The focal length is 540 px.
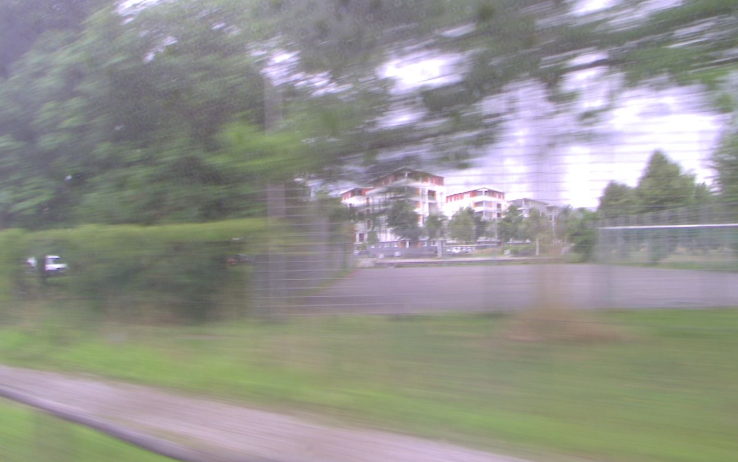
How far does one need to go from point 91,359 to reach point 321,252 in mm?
20239

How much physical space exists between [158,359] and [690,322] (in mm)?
9884

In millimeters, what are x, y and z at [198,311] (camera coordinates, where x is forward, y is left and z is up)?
(12631, 3950, -1800)

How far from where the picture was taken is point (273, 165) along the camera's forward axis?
8.04 metres

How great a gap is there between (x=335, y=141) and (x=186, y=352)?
371 centimetres

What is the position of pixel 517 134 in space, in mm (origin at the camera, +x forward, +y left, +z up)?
(12504, -3451, 2160)

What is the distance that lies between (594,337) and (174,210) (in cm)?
902

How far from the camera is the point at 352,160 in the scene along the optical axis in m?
8.22

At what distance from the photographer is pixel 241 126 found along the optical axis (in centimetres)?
888

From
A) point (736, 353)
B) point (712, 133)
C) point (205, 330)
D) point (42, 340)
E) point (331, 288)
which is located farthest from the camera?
point (331, 288)

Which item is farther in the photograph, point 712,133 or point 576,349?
point 712,133

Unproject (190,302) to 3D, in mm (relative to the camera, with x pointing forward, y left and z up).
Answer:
(12593, 4110, -1593)

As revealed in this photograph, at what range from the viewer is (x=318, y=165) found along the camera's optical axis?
8.20 m

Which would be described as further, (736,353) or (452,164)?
(452,164)

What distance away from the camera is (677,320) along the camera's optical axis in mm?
10944

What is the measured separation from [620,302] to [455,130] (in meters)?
7.02

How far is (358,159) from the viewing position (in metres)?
9.64

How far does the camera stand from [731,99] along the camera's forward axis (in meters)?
5.12

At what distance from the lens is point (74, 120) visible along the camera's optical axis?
40.7 ft

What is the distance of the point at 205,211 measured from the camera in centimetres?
1455

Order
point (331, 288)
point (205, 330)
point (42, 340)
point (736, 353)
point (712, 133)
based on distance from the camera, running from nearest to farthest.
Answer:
point (736, 353) < point (42, 340) < point (205, 330) < point (712, 133) < point (331, 288)

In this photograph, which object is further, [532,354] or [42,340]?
[42,340]

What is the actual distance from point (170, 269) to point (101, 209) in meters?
2.13
